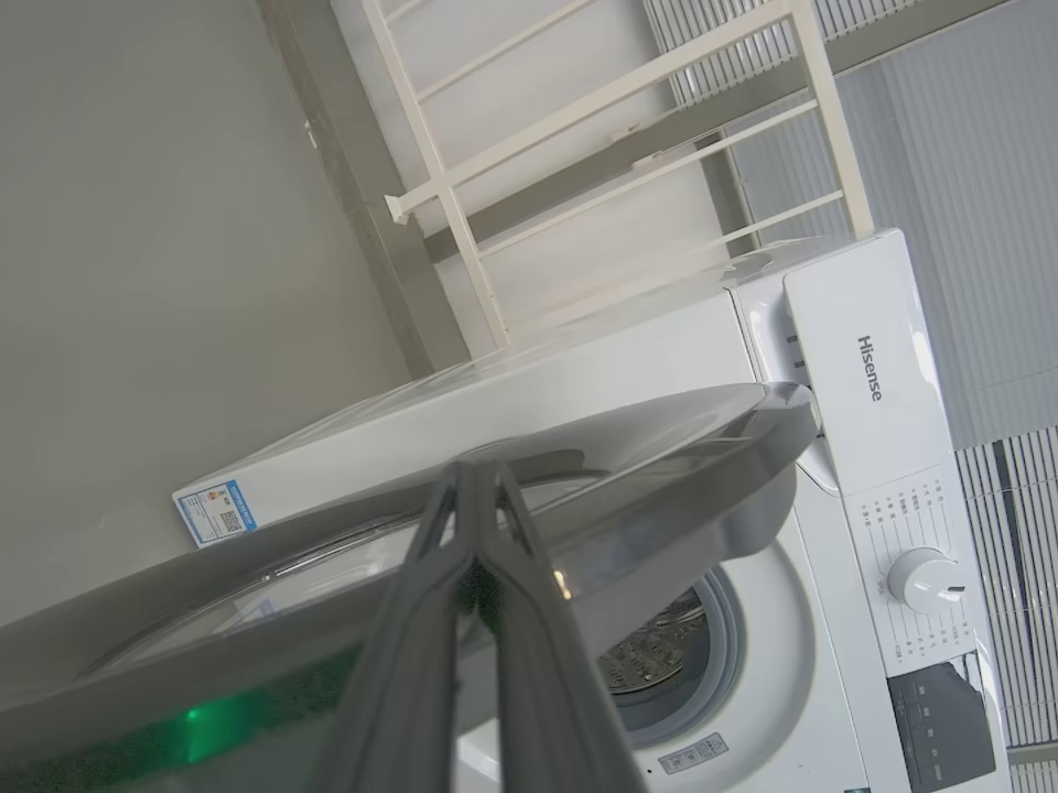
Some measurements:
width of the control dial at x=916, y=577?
2.4 inches.

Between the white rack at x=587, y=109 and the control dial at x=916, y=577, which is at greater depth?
The white rack.

